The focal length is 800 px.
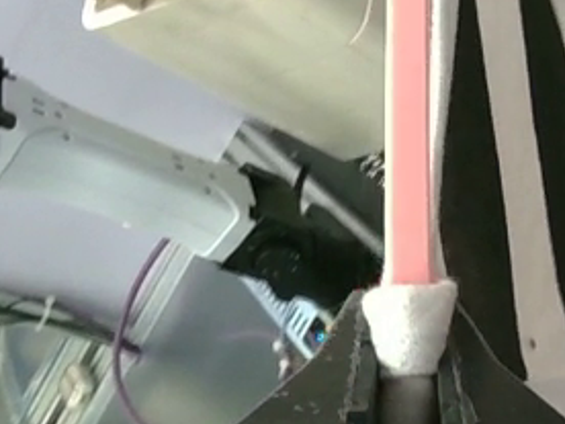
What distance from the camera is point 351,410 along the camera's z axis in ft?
0.292

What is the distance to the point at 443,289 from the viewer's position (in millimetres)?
118

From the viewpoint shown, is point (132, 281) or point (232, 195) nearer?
point (232, 195)

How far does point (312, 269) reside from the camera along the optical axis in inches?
26.37

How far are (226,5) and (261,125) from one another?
390 mm

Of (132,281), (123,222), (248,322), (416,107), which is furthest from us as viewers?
(132,281)

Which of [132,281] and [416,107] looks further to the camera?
[132,281]

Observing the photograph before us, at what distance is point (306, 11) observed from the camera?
0.572 metres

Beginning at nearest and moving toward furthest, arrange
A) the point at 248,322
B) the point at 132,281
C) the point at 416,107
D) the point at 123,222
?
the point at 416,107 < the point at 123,222 < the point at 248,322 < the point at 132,281

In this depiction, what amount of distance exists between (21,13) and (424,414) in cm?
79.5

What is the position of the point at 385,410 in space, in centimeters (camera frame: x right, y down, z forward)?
(1.4, 2.7, 10.9)

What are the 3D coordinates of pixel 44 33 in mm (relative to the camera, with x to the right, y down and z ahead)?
(-232, -177, 841)

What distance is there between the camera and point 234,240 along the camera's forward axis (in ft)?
2.060

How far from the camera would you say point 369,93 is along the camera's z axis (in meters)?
0.667

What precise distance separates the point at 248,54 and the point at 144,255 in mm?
420

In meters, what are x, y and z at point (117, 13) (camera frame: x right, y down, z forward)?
(-0.121, -0.150, 0.629)

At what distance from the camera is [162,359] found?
94.9cm

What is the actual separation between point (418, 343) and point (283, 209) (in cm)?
53.1

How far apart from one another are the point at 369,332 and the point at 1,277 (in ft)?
2.871

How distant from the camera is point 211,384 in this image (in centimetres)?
86.1

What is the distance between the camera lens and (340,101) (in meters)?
0.690

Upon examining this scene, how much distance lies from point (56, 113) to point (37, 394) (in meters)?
0.721
